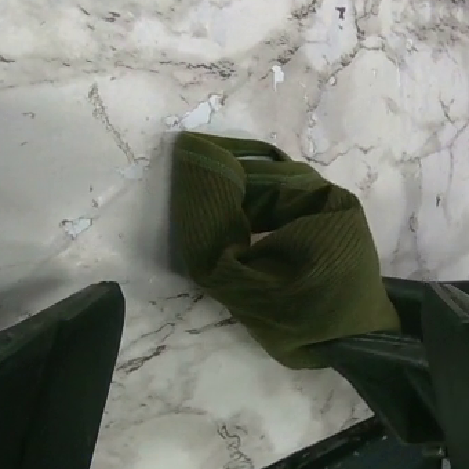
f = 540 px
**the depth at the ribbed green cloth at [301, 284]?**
Approximately 17.2 cm.

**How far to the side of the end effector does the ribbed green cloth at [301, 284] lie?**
Close to 0.9 cm right.

